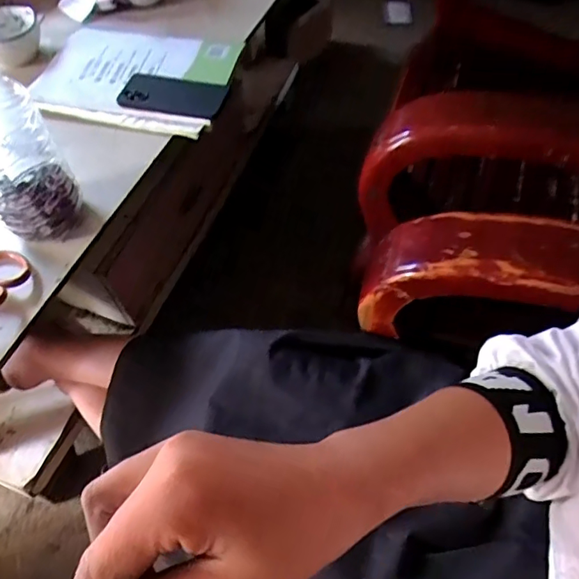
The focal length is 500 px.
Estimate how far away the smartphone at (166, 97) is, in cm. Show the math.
Opposite edges: (121, 90), (223, 104)
Physical span across the view ≈ 15.7 cm
Span in the image = √((223 − 121)² + (104 − 90)²) = 103 px
Distance = focal length × physical span ÷ span in the image = 500 × 15.7 ÷ 103 = 76.2 cm
